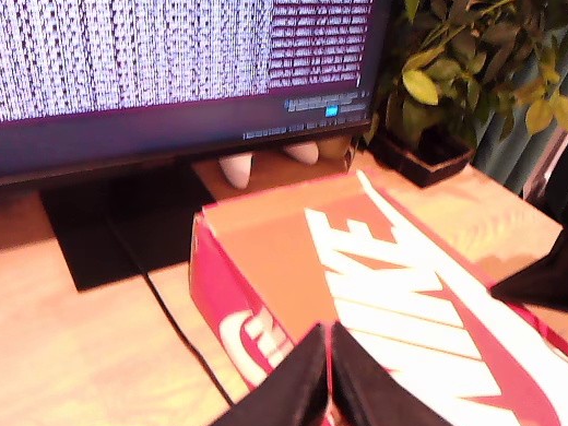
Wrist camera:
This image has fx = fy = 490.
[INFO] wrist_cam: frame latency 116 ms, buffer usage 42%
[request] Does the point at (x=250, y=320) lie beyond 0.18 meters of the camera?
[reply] yes
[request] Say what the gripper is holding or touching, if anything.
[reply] It doesn't seem to be gripping anything, though its dark fingers are at or near the red Nike box.
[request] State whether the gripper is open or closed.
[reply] It looks open.
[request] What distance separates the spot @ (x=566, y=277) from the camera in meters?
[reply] 0.393 meters
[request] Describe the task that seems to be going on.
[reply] The gripper seems to be reaching for a Nike shoebox on the desk, perhaps to open or move it, but the exact aim isn't clear.
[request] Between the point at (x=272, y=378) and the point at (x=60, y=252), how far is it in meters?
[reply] 0.474 meters
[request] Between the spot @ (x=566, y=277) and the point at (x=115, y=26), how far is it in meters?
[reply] 0.418 meters
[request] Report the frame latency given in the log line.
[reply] The frame latency is 116 ms.
